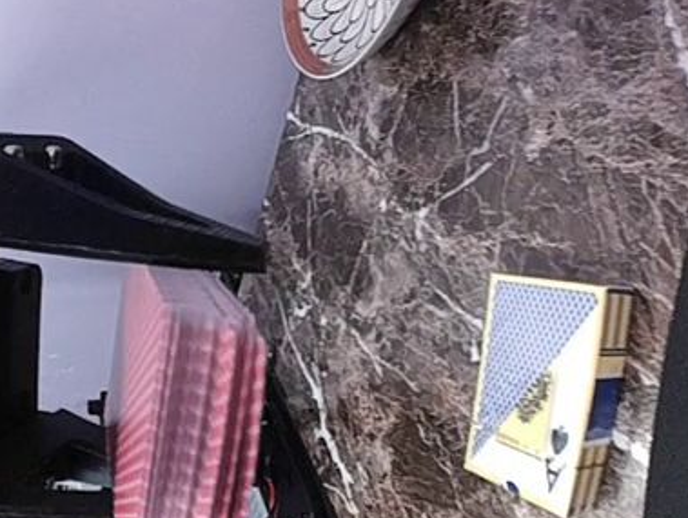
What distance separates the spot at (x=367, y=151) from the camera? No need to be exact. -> ~0.41 metres.
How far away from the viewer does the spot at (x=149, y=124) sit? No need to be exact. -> ~0.54 metres.
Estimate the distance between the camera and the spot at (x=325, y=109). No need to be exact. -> ~0.47 metres.
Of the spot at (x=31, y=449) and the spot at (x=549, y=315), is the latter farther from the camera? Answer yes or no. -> Yes.
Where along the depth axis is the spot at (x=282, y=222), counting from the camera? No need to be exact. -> ~0.53 metres.
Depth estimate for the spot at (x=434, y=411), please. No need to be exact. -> ~0.33 metres.
